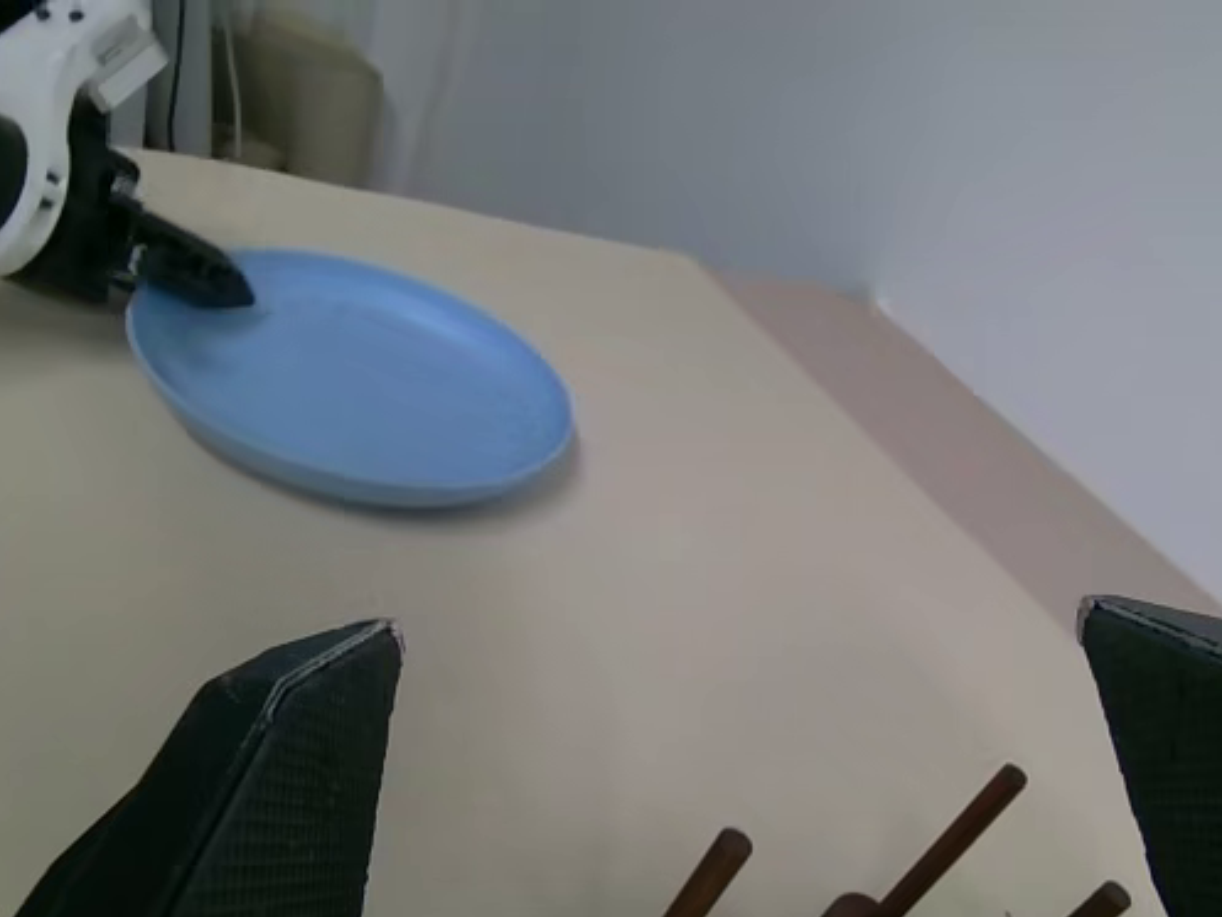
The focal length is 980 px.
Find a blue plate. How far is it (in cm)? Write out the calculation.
Pixel: (360, 387)
Edge pixels: (128, 311), (564, 449)
Size in the image = √((564 - 128)² + (449 - 311)²) = 457 px
Physical size ≈ 19.1 cm
Depth = focal length · physical size / size in the image = 980 · 19.1 / 457 = 41.0 cm
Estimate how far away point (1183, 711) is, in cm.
8.3
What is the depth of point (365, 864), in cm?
9.0
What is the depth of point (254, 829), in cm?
6.7
